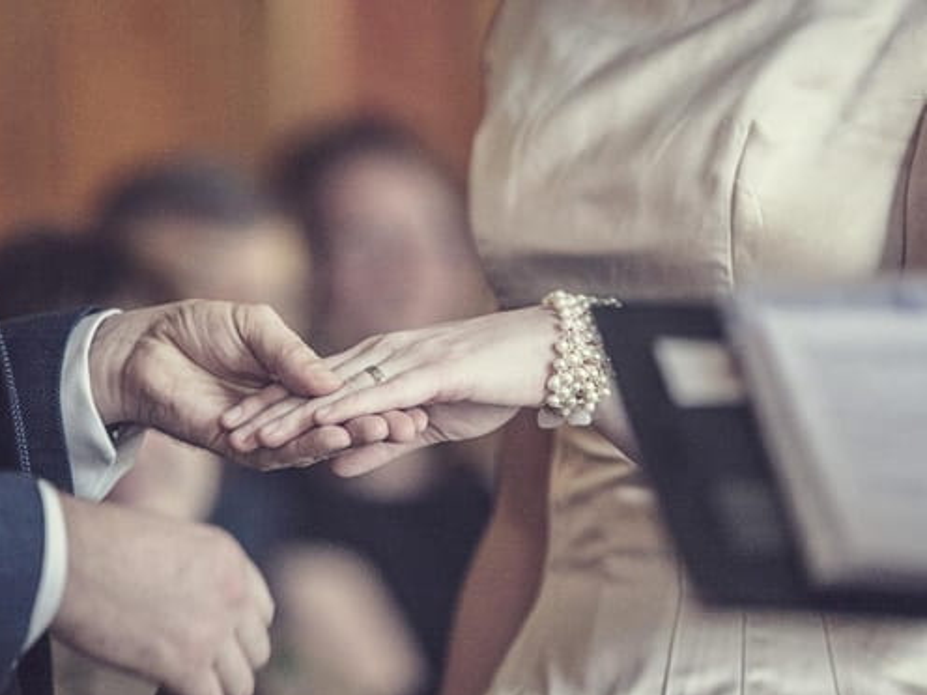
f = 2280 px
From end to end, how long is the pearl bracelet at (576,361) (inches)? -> 2.7in
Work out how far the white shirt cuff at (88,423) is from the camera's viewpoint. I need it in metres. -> 1.239m
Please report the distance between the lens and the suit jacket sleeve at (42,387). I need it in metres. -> 1.223m
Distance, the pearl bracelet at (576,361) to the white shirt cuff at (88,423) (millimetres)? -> 266mm
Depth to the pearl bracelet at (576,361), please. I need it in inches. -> 47.5in
